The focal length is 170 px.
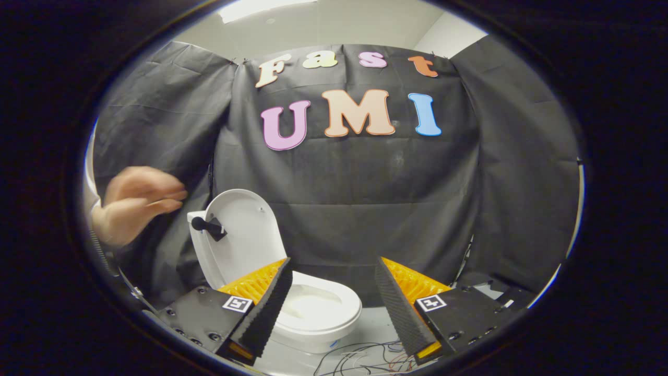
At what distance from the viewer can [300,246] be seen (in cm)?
87.1

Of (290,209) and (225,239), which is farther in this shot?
(290,209)

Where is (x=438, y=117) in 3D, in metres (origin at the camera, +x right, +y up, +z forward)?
(0.532, 0.470, 0.698)

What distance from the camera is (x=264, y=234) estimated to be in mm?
641

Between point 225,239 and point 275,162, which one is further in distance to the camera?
point 275,162

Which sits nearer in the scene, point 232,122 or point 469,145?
point 469,145

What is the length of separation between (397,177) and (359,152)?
0.23m

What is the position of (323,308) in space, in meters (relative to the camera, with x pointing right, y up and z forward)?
(-0.045, -0.438, 0.450)

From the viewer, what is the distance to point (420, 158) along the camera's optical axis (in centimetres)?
74.9

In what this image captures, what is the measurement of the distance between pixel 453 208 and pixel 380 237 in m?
0.43

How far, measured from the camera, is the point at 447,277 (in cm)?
79.0

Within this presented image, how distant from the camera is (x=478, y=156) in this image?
696 millimetres

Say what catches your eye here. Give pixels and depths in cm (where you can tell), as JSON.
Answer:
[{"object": "pale floor", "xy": [373, 326]}, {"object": "small black knob handle", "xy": [207, 226], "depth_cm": 38.7}]

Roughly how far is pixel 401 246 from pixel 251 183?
0.90 meters

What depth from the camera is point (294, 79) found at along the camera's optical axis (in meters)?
0.75

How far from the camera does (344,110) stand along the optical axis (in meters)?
0.75

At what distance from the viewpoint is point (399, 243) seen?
0.81 metres

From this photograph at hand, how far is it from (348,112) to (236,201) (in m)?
0.68
